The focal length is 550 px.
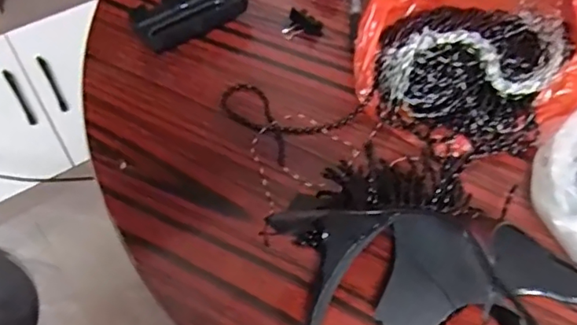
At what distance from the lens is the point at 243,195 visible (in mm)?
411

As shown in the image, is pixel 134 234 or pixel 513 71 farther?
pixel 513 71

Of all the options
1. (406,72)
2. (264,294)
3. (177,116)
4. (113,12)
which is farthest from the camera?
(113,12)

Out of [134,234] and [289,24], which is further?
[289,24]

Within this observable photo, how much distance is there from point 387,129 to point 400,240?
0.368 feet

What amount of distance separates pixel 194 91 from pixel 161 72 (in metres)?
0.037

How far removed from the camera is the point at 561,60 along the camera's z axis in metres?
0.432

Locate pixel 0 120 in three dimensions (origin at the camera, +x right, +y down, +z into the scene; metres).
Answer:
(-0.546, -0.076, 1.079)

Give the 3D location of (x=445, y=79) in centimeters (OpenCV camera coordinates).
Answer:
(12.5, -6.5, 44.0)

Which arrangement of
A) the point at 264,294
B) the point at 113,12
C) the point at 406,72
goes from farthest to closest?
1. the point at 113,12
2. the point at 406,72
3. the point at 264,294

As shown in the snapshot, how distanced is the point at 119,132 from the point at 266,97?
12.7 cm

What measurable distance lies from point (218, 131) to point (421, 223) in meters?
0.188

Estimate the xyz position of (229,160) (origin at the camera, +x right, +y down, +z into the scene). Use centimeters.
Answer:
(-4.6, 0.0, 43.8)

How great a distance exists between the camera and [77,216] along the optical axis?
130.5 cm

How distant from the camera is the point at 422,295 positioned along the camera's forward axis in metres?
0.331

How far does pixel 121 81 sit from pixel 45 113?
72.8 cm

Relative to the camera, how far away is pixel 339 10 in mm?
589

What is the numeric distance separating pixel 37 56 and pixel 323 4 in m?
0.698

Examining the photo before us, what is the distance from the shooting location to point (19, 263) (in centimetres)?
120.1

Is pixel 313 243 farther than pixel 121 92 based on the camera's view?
No

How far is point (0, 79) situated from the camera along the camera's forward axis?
3.409 feet

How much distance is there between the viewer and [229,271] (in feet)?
1.259

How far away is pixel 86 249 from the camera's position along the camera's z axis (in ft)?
4.120
